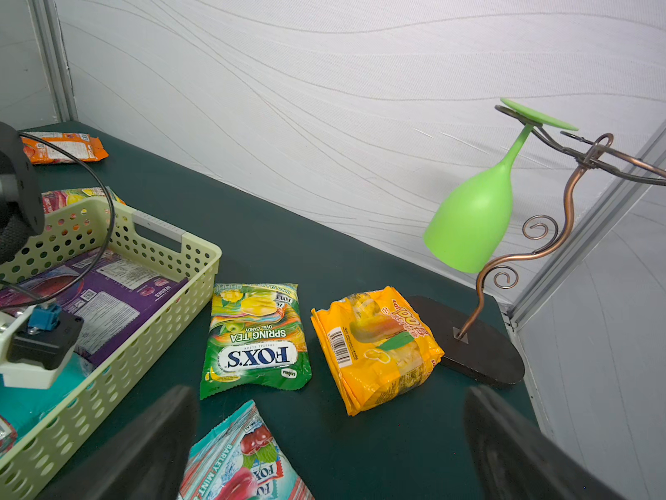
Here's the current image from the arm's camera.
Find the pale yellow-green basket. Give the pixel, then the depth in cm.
159,319, 30.7 centimetres
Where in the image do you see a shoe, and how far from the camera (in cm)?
Shoe not found
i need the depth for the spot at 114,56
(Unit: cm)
62.2
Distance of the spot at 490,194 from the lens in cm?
31.8
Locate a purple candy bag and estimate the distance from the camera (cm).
119,298, 35.4 centimetres
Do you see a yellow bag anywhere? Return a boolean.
True
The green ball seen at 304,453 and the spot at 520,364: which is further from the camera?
Not visible
